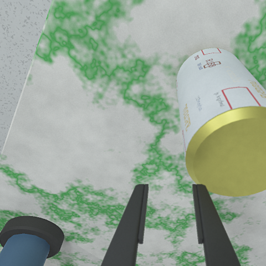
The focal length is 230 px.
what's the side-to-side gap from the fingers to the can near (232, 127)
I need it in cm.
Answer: 3.1 cm to the right to line up with the can near (232, 127).
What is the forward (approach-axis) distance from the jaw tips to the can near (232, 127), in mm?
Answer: Around 9 mm to go.
